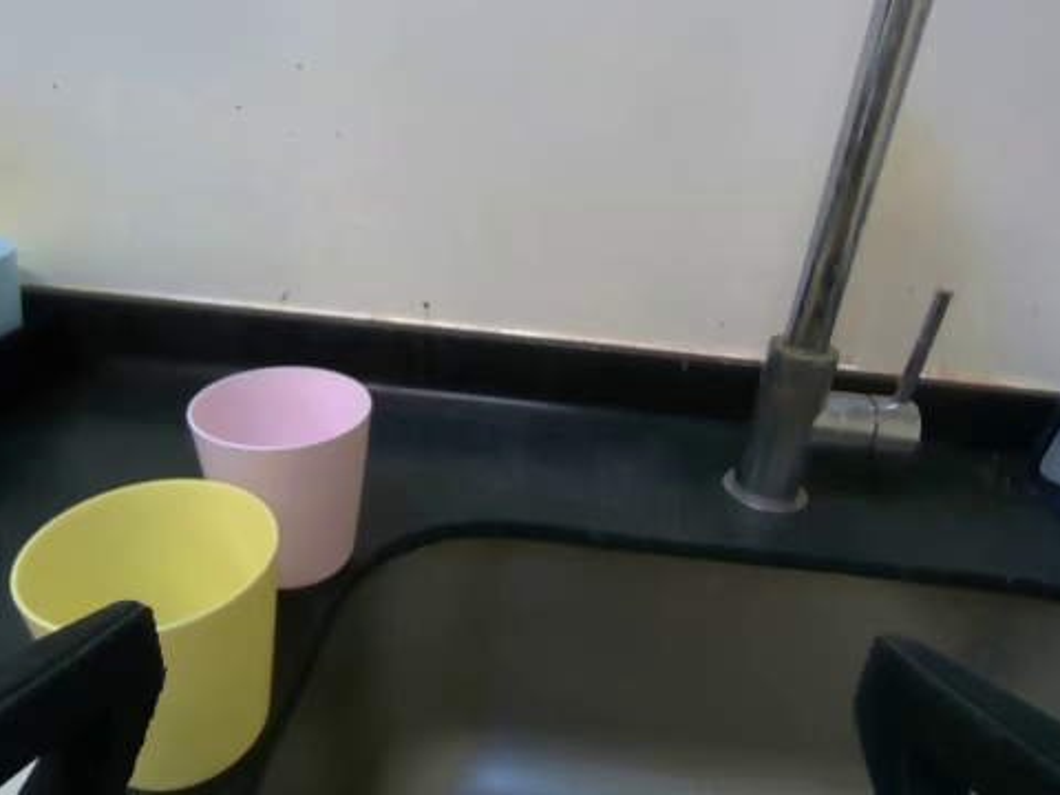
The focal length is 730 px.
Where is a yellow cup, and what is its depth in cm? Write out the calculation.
Location: (166, 544)
Endpoints: (101, 496), (258, 736)
Size in pixels = √((258 − 101)² + (736 − 496)²) = 287 px
Real size ≈ 9.8 cm
Depth = focal length × real size ÷ size in pixels = 730 × 9.8 ÷ 287 = 24.9 cm
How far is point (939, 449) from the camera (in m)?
0.48
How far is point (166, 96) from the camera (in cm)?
44.4
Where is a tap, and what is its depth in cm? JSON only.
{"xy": [804, 416], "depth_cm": 37.9}
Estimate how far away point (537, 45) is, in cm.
41.1
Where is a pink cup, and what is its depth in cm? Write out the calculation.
Location: (279, 418)
Endpoints: (279, 367), (279, 586)
Size in pixels = 586 − 367 = 219 px
Real size ≈ 9.9 cm
Depth = focal length × real size ÷ size in pixels = 730 × 9.9 ÷ 219 = 33.0 cm
